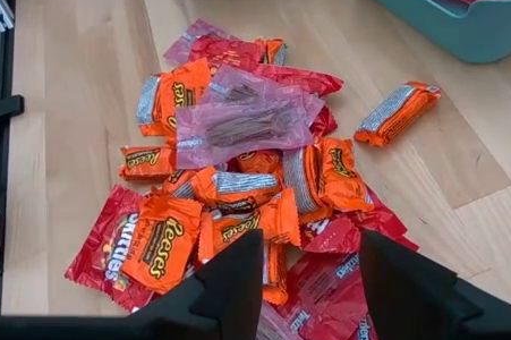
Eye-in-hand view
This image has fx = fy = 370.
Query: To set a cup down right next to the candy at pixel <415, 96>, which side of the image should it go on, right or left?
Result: right
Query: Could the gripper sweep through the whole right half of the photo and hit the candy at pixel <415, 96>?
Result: yes
